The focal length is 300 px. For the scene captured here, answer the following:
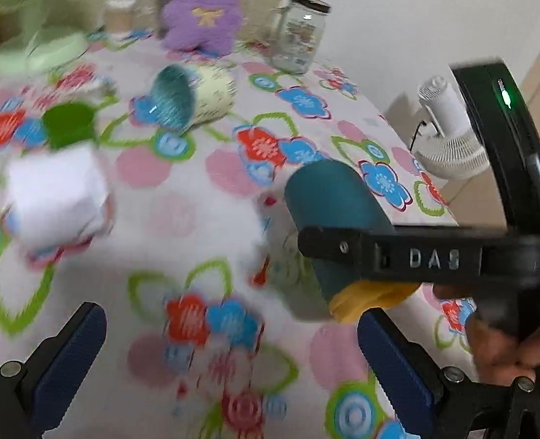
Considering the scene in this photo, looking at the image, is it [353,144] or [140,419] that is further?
[353,144]

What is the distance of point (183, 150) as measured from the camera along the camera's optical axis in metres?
0.286

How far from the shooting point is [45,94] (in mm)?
276

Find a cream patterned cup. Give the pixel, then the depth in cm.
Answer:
(198,103), 26.7 cm

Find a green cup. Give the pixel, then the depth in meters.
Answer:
[67, 123], 0.214 meters

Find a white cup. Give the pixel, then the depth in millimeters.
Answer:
(55, 195), 145 millimeters

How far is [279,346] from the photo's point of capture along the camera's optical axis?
202 mm

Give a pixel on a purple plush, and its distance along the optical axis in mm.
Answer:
(203, 2), 377 mm

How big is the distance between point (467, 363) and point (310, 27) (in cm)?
51.4

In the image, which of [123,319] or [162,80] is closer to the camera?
[123,319]

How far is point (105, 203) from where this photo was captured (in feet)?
0.568

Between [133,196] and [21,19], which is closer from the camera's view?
[133,196]

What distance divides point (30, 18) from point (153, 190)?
0.370m

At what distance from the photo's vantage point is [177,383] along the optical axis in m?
0.163

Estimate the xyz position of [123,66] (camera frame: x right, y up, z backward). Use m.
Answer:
(-0.203, 0.221, -0.358)

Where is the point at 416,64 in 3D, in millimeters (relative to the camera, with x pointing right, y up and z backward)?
(439, 438, -723)

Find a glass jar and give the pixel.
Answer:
(299, 32)

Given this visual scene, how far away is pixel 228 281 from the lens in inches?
8.64

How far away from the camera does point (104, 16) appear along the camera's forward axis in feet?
1.238

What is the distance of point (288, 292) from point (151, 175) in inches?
6.13

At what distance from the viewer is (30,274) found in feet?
0.537

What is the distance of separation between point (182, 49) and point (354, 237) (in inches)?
17.32

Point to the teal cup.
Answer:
(331, 200)
